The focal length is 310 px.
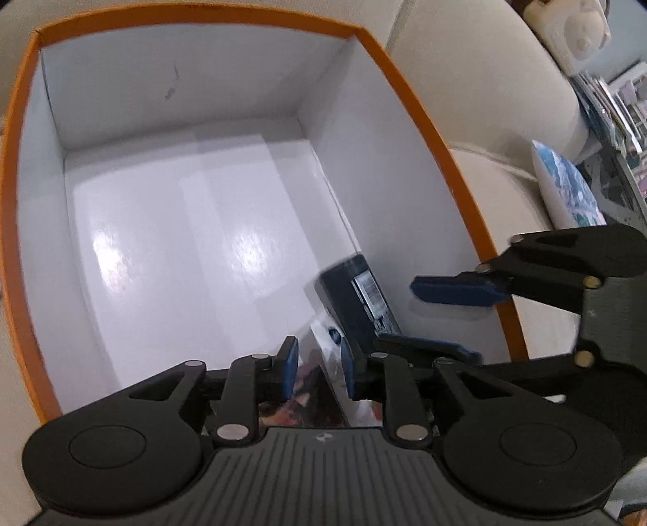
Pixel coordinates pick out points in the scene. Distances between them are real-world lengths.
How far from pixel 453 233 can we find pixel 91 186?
0.842 feet

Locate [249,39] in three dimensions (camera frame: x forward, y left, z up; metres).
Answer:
(0.163, 0.051, 0.154)

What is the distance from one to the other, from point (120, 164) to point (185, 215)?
0.236 ft

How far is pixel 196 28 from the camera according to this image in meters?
0.13

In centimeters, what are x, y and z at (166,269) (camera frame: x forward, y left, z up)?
(17.9, 10.2, -0.4)

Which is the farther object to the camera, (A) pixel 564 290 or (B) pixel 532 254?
(B) pixel 532 254

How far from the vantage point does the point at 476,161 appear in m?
0.46

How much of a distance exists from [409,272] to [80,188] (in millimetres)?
256

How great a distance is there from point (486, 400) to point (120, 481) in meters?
0.09

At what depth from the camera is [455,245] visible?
0.592 feet

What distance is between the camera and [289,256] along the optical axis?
0.22 m

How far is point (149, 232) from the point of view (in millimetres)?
181

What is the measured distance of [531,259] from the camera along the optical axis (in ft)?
0.45

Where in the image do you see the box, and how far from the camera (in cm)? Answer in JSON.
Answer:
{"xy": [396, 78], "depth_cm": 17.9}

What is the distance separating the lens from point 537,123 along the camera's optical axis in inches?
19.17

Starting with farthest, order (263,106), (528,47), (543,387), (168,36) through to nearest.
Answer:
(528,47)
(263,106)
(168,36)
(543,387)

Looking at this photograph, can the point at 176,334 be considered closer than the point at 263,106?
Yes

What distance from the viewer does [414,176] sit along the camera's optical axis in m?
0.19
